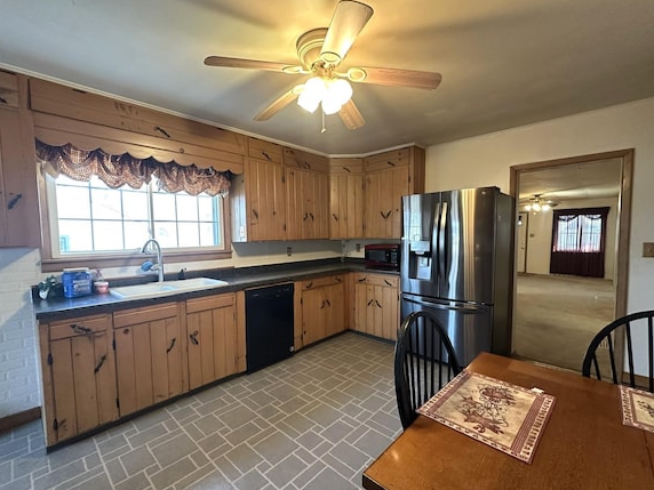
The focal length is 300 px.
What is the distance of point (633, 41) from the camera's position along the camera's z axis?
72.2 inches

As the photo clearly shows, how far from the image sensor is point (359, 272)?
152 inches

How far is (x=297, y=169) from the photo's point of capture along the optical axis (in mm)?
3662

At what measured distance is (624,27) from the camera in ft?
5.59

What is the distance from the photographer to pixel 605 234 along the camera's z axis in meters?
8.86

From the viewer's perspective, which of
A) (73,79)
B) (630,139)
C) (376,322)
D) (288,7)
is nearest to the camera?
(288,7)

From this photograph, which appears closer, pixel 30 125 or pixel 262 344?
pixel 30 125

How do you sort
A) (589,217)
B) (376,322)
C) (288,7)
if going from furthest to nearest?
1. (589,217)
2. (376,322)
3. (288,7)

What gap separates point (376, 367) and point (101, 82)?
334cm

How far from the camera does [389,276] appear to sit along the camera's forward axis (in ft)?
11.7

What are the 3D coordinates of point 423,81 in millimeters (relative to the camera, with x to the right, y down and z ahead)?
(498, -847, 1598)

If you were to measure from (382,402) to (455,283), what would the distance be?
1.31m

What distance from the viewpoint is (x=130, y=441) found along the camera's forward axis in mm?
1888

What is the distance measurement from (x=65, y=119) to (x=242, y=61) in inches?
61.5

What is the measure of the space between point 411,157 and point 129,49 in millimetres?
2893

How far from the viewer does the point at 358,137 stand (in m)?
3.43

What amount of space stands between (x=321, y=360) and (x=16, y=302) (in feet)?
8.51

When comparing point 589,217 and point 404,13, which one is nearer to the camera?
point 404,13

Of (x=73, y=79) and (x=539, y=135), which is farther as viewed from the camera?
(x=539, y=135)

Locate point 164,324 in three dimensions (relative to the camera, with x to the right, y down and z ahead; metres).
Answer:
(-1.28, 0.63, 2.25)

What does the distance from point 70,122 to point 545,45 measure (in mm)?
3140

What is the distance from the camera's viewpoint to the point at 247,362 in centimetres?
283

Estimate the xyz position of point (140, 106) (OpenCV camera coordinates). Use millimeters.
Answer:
(-1545, -1133, 2413)
